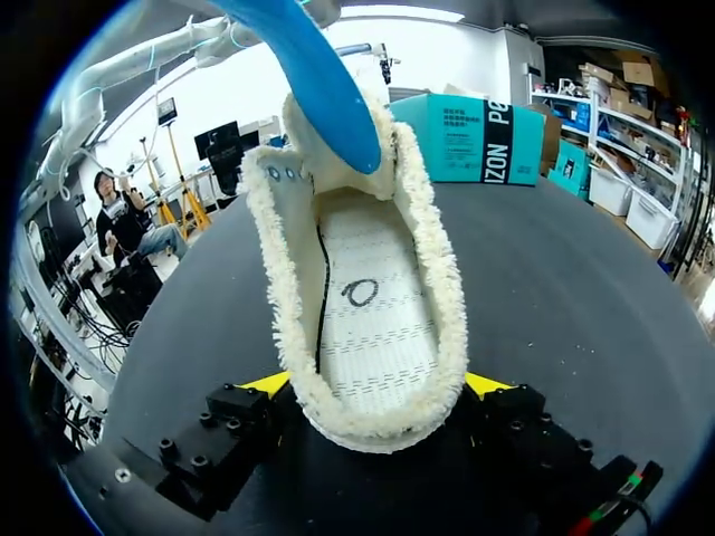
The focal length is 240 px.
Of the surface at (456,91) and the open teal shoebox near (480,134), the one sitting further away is the surface at (456,91).
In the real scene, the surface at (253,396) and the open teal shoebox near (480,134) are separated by 40.2 cm, point to point.
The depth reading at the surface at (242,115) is 218.9 cm.
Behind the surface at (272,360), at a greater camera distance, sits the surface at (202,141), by 173.7 cm.
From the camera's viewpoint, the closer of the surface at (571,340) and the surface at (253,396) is the surface at (253,396).
